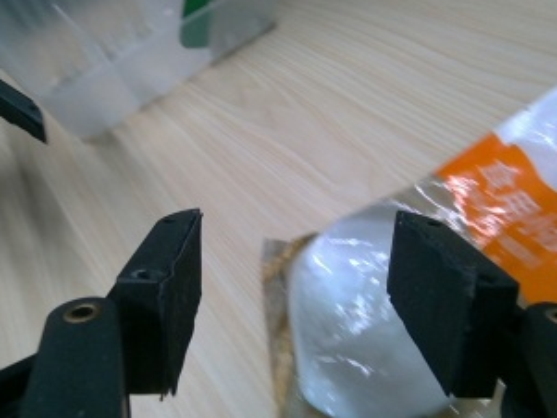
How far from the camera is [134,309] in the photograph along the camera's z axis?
68 millimetres

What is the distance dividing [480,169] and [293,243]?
97 millimetres

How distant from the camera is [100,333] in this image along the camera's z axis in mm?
59

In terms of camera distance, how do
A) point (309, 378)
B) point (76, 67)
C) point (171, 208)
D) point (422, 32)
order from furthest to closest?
point (76, 67)
point (422, 32)
point (171, 208)
point (309, 378)

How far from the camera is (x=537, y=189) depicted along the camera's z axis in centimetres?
16.4

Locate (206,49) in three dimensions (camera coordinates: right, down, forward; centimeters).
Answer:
(-6.2, -13.6, 33.8)

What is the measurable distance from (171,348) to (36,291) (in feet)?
0.72

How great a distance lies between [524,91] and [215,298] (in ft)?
0.75

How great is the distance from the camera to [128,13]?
1.324 ft

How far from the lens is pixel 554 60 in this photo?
269 mm

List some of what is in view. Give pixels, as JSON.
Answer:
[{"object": "clear plastic container", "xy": [115, 43]}, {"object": "clear window", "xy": [354, 356]}]

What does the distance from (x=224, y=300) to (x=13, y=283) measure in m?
0.15

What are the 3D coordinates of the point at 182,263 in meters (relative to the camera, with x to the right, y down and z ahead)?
(-0.019, 0.011, 0.079)

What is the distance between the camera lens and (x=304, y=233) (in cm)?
22.9

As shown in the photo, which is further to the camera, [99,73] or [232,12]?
[232,12]

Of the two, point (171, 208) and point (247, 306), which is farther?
point (171, 208)

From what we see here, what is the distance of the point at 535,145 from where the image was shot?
0.586ft

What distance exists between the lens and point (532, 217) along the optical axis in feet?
0.51
